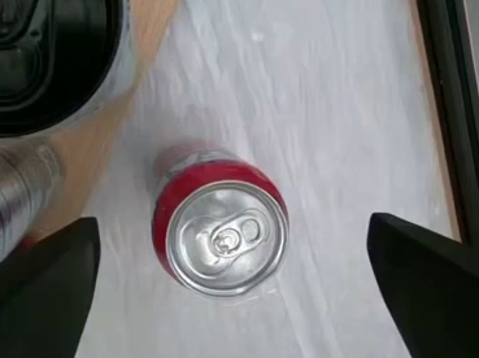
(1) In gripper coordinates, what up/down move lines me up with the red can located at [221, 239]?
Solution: 0.038 m down
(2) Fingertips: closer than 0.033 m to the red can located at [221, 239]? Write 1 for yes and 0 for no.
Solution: 0
